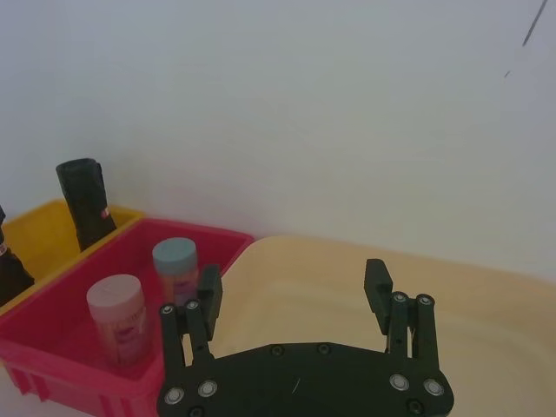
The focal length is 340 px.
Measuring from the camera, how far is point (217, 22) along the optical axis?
0.371 m

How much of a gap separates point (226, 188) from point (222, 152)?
4.8cm

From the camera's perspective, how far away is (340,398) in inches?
3.91

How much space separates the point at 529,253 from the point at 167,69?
0.461 metres

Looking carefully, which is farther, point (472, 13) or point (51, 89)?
point (51, 89)

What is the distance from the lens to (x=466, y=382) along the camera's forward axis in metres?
0.329

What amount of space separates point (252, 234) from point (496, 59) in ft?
1.086

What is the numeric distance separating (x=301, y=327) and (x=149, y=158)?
0.304 m

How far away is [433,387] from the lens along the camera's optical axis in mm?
101

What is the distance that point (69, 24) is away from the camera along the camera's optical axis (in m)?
0.433

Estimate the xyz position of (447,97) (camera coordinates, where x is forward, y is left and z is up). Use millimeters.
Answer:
(325, -161, 106)

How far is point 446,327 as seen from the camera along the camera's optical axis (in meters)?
0.384

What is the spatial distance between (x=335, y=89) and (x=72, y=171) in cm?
32.3

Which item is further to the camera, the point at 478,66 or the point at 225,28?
the point at 225,28

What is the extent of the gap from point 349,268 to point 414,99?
207mm

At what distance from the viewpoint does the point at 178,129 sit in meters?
0.442

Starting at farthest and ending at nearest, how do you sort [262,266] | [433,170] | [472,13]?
[262,266], [433,170], [472,13]

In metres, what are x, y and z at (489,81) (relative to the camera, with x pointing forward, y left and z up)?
(0.307, -0.190, 0.115)

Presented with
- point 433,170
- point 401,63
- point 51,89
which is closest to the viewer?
point 401,63

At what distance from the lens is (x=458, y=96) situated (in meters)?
0.321

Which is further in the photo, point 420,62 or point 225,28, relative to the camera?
point 225,28

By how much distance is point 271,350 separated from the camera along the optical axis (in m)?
0.116

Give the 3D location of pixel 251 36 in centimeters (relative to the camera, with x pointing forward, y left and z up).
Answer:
(36.5, 3.0, 18.5)
